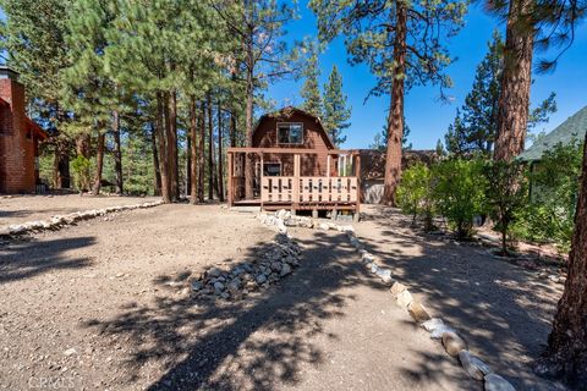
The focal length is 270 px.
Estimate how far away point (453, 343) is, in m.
2.457
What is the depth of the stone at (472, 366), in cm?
217.6
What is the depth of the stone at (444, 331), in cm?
266.2
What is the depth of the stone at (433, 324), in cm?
278.3
